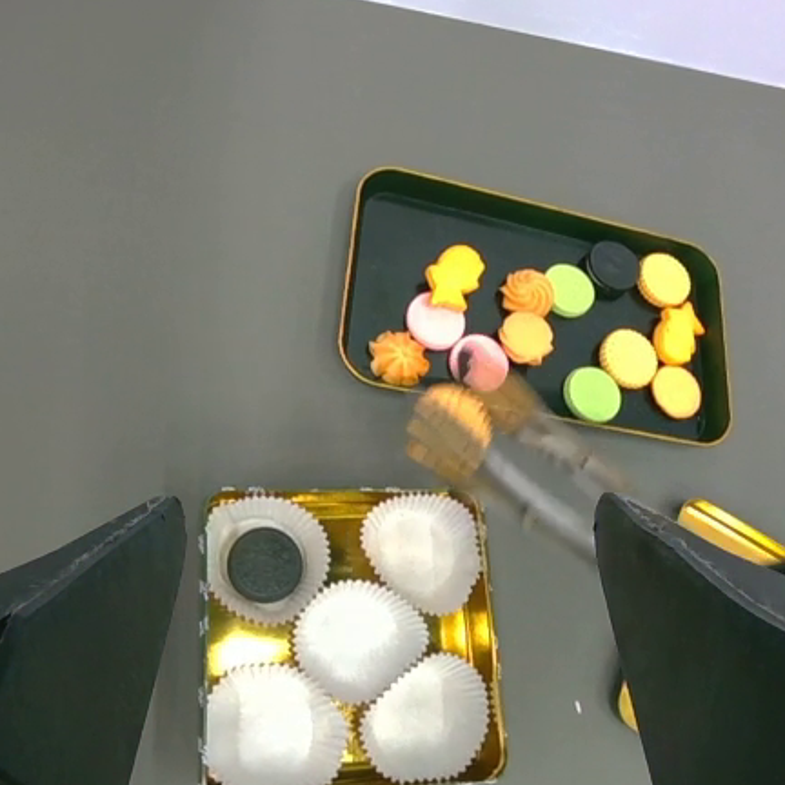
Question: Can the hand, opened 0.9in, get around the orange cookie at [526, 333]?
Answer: no

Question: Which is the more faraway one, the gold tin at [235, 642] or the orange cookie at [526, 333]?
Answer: the orange cookie

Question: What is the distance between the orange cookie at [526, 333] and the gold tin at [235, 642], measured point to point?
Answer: 11.7in

